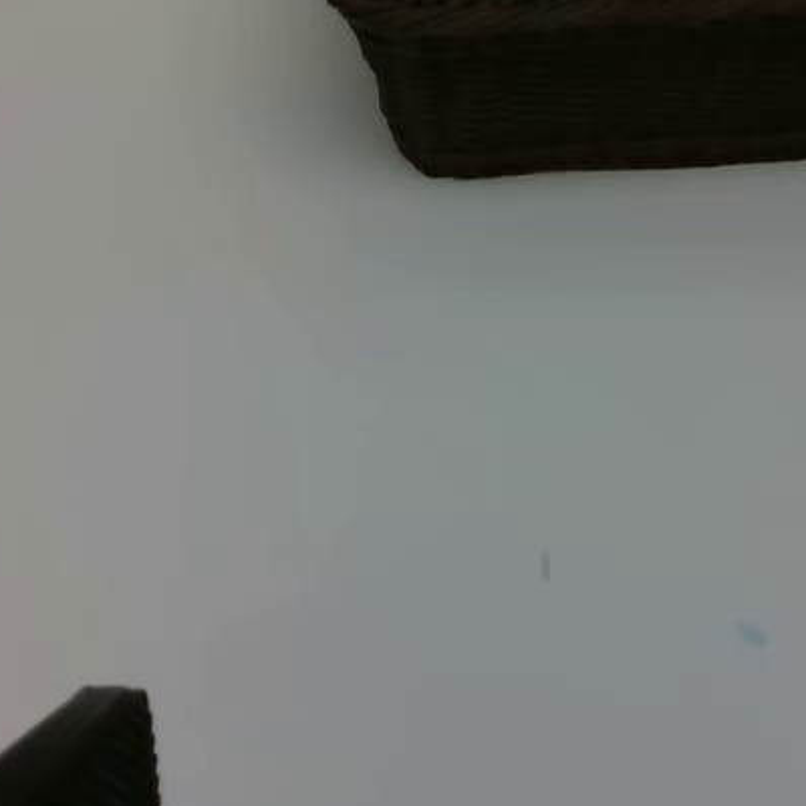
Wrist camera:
vertical offset, wrist-cam image, gripper line to the dark basket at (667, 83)
up 0.3 inches

Is the dark basket located on the left relative to the gripper in this image? Reply YES or NO.
NO

Along the approach direction, how far must the gripper still advance to reach the dark basket?
15.8 inches

